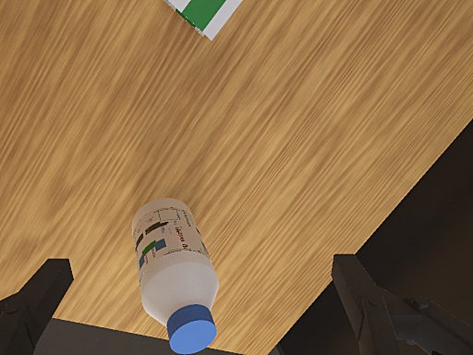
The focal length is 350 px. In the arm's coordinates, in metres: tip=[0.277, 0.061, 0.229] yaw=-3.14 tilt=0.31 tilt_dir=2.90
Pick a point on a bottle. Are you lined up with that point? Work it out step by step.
Bottle: pixel (175, 274)
Going straight down, the gripper lands at: (152, 129)
Gap right in the image ≈ -0.003 m
Gap up in the image ≈ -0.069 m
Image right, in the arm's axes = (cos(yaw), sin(yaw)) = (cos(-3.14), sin(-3.14)) = (-1.000, -0.002)
Image up, in the arm's axes = (-sin(yaw), cos(yaw)) = (0.002, -1.000)
Move = gap right × image right + gap up × image up = -0.003 × (-1.000, -0.002) + (-0.069) × (0.002, -1.000) = (0.003, 0.069) m
Target = tip + move = (0.277, 0.061) + (0.003, 0.069) = (0.280, 0.130) m
Distance to move = √(0.003² + 0.069²) = 0.069 m
Lined up (within 0.02 m)? 0.069 ≥ 0.02, so no
